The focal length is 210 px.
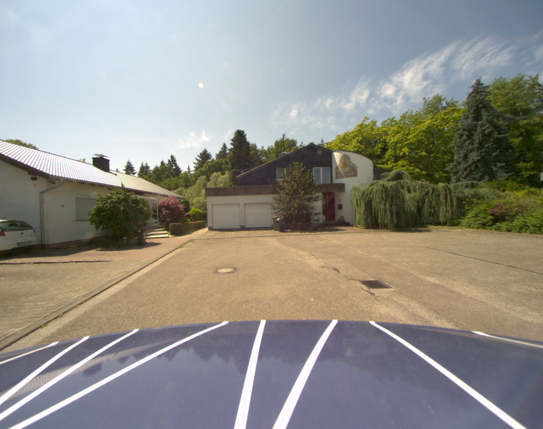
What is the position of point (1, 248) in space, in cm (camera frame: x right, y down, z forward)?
(-1060, 132, 791)

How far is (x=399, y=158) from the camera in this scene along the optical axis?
42.3m

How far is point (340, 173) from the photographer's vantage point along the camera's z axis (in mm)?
18524

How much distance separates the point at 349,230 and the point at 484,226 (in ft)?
23.4

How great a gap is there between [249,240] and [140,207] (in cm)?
625

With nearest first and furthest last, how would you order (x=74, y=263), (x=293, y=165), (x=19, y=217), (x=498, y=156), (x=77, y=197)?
(x=74, y=263)
(x=19, y=217)
(x=77, y=197)
(x=293, y=165)
(x=498, y=156)

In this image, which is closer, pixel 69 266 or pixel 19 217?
pixel 69 266

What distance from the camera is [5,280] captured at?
18.9 ft

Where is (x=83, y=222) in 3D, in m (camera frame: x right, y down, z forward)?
(-11.12, 0.44, 12.09)

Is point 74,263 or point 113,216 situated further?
point 113,216

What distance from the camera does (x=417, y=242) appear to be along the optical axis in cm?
982

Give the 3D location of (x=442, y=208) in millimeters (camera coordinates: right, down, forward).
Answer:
(11689, -442, 15008)

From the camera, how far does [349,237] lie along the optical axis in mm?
12505

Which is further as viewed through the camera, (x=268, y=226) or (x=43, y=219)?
(x=268, y=226)

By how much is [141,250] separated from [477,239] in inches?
615

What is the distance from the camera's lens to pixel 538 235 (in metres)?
9.96

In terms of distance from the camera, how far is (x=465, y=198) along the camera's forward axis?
47.4 ft

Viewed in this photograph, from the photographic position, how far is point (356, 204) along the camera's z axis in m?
15.9

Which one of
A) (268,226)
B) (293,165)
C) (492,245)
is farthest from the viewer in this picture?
(268,226)

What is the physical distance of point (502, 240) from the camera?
9639 mm

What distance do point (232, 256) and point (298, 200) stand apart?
10643 mm

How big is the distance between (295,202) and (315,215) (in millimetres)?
1910

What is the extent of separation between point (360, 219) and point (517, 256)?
8.70m
